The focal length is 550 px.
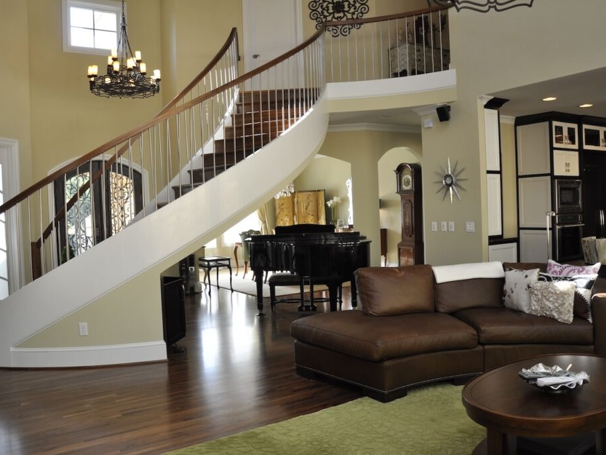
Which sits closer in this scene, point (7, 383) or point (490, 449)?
point (490, 449)

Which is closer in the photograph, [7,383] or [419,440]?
[419,440]

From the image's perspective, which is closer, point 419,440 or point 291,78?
point 419,440

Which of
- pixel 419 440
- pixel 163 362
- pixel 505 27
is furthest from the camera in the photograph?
pixel 505 27

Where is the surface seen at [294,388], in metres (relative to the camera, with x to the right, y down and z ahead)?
(-0.06, 1.24, 4.20)

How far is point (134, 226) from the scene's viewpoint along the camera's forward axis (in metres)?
4.98

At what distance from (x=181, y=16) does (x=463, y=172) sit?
16.6ft

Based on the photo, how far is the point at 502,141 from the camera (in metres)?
7.50

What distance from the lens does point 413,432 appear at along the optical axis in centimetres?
333

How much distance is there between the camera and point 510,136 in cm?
763

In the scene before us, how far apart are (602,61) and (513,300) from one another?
250 cm

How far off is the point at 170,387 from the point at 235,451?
138 cm

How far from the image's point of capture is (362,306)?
180 inches

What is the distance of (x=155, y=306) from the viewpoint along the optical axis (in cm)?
507

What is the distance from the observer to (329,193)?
13.1 m

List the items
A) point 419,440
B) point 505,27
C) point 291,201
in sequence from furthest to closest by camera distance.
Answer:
point 291,201, point 505,27, point 419,440

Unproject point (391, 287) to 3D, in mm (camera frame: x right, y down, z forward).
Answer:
(723, 491, 4505)

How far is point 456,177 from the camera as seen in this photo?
22.5ft

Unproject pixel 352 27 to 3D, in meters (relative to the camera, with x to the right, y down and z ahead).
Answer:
(0.79, -3.19, 8.76)

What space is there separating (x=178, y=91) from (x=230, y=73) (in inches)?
50.7

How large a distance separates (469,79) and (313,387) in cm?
423

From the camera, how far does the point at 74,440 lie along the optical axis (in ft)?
11.1

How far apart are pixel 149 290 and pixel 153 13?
18.4 ft
